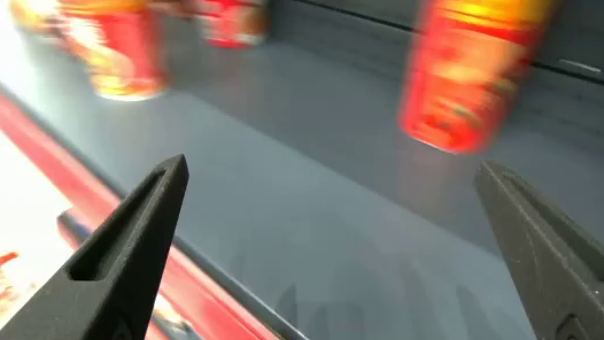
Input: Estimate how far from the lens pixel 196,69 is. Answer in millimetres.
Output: 411 mm
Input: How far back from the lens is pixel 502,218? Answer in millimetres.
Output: 107 mm
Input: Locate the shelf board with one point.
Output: 285,170
